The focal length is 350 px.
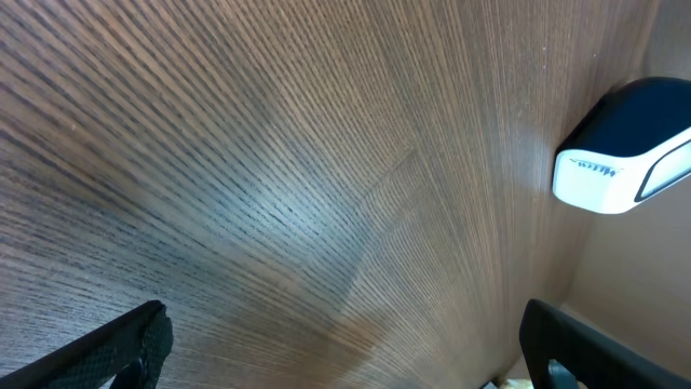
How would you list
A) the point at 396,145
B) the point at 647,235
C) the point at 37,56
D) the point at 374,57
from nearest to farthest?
the point at 37,56, the point at 374,57, the point at 396,145, the point at 647,235

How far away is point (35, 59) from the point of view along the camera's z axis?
0.243 ft

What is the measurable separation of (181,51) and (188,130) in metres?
0.022

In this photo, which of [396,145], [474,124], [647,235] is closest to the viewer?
[396,145]

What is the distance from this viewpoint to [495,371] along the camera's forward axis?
2.287ft

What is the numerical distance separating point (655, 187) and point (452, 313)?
211mm

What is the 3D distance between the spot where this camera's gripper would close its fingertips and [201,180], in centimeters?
6.1

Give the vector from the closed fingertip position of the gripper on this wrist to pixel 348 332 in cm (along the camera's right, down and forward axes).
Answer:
(0.2, 5.3, 12.6)

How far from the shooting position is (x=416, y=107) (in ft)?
0.525

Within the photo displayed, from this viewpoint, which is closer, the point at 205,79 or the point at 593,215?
the point at 205,79

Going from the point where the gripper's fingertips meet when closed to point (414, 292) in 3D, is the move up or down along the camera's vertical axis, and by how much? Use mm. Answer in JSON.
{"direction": "down", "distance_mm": 37}

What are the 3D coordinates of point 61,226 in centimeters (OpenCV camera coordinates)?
(-7.5, 0.8, 9.2)

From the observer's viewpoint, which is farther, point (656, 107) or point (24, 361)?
point (656, 107)

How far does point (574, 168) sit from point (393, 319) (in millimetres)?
205

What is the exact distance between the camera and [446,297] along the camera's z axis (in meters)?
0.306

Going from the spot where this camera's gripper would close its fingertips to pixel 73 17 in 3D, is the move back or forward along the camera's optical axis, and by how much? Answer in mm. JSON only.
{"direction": "back", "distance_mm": 20}

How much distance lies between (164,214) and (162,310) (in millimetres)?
30

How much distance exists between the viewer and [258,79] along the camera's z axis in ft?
0.352

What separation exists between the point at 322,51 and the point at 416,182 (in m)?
0.095

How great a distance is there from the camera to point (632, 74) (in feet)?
1.113

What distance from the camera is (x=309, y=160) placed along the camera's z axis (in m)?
0.135

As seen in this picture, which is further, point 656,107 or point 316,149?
point 656,107

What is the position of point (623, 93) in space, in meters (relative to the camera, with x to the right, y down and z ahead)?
(0.241, -0.088, 0.301)

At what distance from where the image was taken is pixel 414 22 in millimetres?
135

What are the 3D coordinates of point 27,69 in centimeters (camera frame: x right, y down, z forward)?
(-6.8, -2.7, 7.4)

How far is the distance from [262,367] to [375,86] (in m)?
0.149

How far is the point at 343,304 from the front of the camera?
0.661 feet
